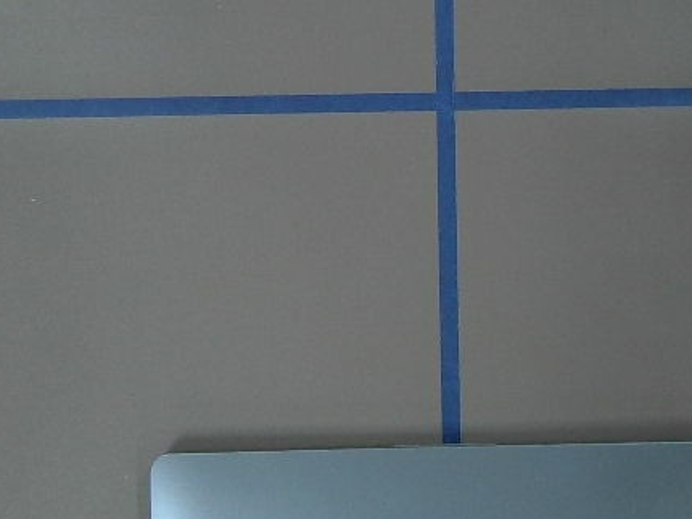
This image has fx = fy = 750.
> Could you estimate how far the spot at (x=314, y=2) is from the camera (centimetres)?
around 40.1 centimetres
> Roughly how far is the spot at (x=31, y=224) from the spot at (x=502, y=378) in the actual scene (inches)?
around 10.3 inches
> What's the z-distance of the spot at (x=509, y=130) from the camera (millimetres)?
around 392 millimetres
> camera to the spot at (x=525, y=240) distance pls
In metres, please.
around 0.390 metres
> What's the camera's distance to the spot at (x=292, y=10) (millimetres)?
around 402 millimetres
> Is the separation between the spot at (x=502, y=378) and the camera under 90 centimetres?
yes
